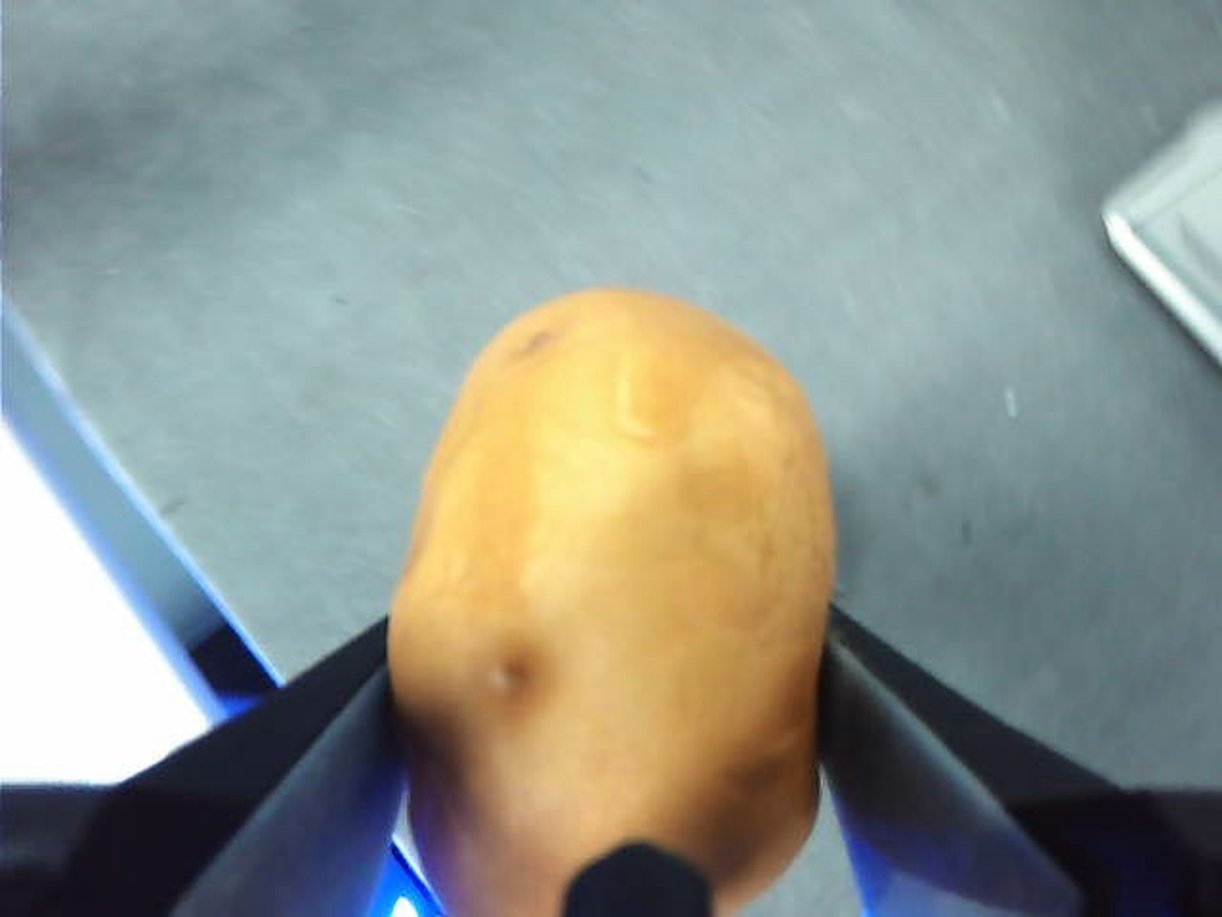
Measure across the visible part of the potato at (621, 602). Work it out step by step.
Real size ~ 5.2 cm
Opposite edges: (394, 602), (827, 602)
Size in the image = 827 - 394 = 433 px
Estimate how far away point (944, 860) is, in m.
0.090
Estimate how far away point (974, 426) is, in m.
0.380
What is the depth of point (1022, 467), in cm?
37.9
